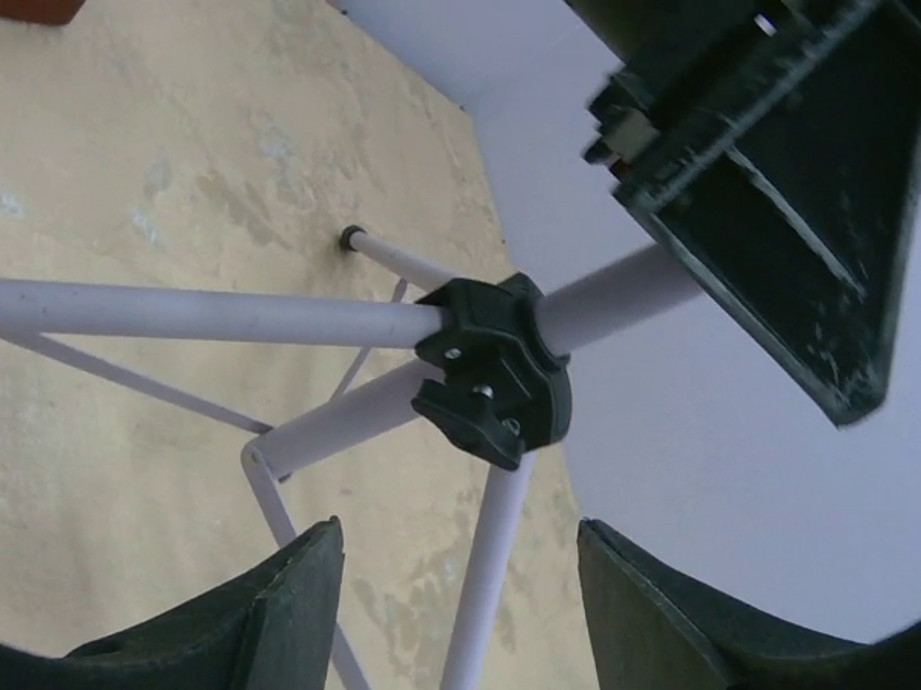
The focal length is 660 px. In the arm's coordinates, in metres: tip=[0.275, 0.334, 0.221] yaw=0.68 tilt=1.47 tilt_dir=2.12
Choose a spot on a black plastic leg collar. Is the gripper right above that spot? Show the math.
Black plastic leg collar: at (497, 409)
Where the gripper would land: (20, 681)
Offset right in the image: about 0.026 m
Offset up in the image: about 0.051 m
Image right, in the arm's axes = (cos(yaw), sin(yaw)) = (cos(0.68), sin(0.68)) = (0.778, 0.629)
Image up, in the arm's axes = (-sin(yaw), cos(yaw)) = (-0.629, 0.778)
Move = offset right * image right + offset up * image up = 0.026 * (0.778, 0.629) + 0.051 * (-0.629, 0.778) = (-0.012, 0.056) m
Goal = tip + move = (0.275, 0.334) + (-0.012, 0.056) = (0.263, 0.390) m
Length of the move = sqrt((-0.012)^2 + 0.056^2) = 0.057 m
Lined up (within 0.02 m)? 0.057 >= 0.02, so no
